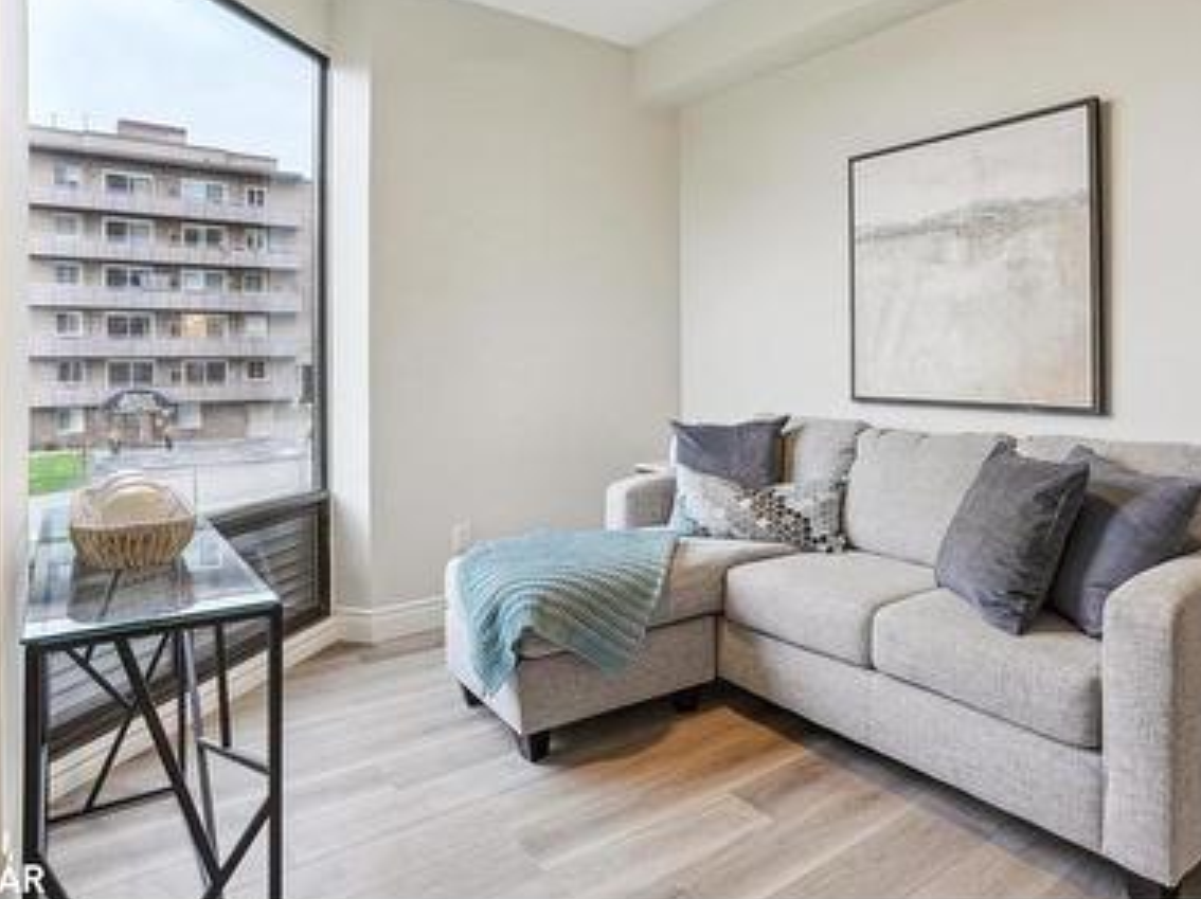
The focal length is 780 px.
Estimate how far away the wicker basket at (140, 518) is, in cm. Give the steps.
Edges: (68, 524), (196, 523)
True span ≈ 25.7 cm
Span in the image = sqrt((196 - 68)^2 + (524 - 523)^2) = 128 px
Depth = focal length * true span / span in the image = 780 * 25.7 / 128 = 156.6 cm
